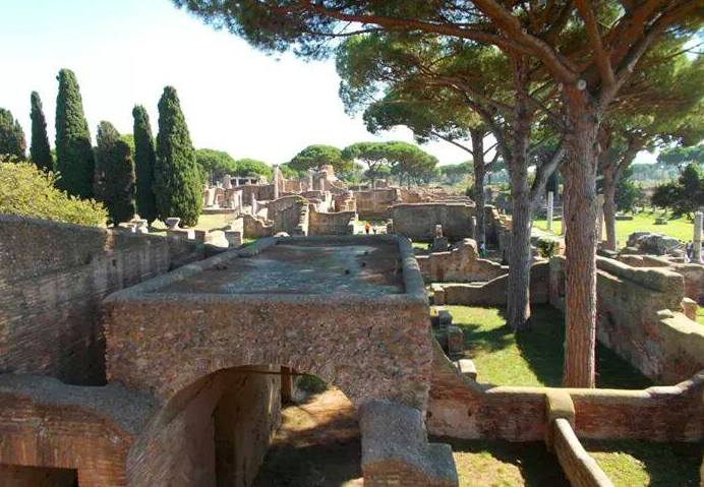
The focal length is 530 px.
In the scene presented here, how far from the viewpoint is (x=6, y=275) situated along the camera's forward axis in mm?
4992

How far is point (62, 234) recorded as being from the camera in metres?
5.85

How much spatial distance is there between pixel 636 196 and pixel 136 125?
39.4 meters

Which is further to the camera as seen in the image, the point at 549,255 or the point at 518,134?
the point at 549,255

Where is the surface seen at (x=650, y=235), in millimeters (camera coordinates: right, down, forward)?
(12676, -346, 22344)

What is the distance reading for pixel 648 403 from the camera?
7.53 meters

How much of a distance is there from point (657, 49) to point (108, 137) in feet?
71.2

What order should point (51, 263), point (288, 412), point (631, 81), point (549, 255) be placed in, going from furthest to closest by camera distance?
point (549, 255), point (631, 81), point (288, 412), point (51, 263)

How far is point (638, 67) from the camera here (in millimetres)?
11164

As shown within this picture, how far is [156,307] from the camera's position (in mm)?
4891

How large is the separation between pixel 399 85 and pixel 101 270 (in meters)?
9.66

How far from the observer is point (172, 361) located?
16.1 feet

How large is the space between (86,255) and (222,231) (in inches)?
644

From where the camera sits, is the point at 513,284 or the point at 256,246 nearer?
the point at 256,246

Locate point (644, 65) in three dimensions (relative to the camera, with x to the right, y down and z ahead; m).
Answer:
(6.12, -3.73, 11.02)

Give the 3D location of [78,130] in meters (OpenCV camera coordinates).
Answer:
(-11.95, -4.94, 23.03)

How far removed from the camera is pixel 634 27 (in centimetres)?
812

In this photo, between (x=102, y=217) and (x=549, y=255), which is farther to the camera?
(x=549, y=255)

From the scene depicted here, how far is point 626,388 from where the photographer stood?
949 centimetres

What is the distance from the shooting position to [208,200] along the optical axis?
41594 mm

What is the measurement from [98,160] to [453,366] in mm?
21467

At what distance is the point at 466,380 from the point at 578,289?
8.01ft

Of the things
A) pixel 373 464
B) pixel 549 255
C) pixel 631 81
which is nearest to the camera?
pixel 373 464
